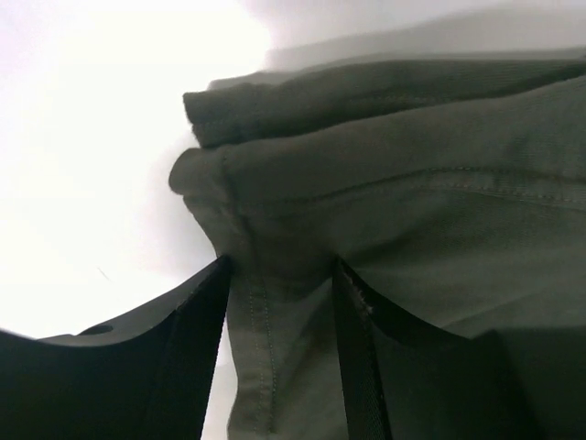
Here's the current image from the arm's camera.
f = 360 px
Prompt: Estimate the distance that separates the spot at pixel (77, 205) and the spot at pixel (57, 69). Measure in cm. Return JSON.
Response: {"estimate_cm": 5.1}

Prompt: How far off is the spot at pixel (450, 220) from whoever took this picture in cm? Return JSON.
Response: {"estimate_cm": 13.2}

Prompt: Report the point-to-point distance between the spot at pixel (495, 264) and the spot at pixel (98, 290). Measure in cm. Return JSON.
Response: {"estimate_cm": 16.8}

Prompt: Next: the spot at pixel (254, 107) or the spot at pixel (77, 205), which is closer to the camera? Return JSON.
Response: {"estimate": "spot at pixel (254, 107)"}

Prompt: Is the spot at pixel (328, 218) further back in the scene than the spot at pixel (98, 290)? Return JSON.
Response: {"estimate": false}

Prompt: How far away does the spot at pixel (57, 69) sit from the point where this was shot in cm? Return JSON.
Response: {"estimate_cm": 11.9}

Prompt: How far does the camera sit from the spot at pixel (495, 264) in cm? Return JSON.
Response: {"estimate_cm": 13.7}

